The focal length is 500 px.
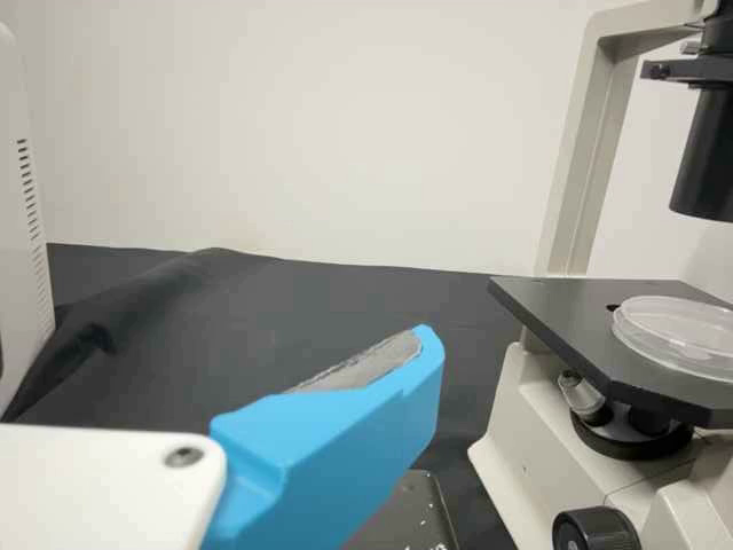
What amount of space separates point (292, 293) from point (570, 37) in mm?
656

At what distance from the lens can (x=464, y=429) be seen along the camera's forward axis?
50.7 centimetres

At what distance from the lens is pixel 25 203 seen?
54.9 centimetres

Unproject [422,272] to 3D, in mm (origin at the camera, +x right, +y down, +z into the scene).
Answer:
(111, -3, 1005)

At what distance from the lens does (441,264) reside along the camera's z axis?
1.023m

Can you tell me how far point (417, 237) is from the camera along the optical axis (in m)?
1.007

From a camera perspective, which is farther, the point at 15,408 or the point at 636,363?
the point at 15,408

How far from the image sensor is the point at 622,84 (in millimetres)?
399

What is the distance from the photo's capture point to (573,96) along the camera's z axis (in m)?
0.412

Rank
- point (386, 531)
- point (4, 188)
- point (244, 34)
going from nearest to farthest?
point (386, 531) < point (4, 188) < point (244, 34)

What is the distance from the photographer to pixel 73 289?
835 mm

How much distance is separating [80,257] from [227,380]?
594mm

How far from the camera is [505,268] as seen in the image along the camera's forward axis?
1020 millimetres

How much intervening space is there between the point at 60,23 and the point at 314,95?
0.476m

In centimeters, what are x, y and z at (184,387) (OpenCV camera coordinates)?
(-20.2, 12.6, 55.6)

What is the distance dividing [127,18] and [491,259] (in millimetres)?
814

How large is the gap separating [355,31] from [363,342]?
0.561 m

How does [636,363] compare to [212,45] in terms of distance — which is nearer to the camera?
[636,363]

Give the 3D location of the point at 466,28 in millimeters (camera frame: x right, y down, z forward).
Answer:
(174, -429, 879)

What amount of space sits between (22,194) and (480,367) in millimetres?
562

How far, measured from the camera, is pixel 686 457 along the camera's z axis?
317mm

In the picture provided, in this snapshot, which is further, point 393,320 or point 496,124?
point 496,124

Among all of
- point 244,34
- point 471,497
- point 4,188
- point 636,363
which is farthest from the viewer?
point 244,34
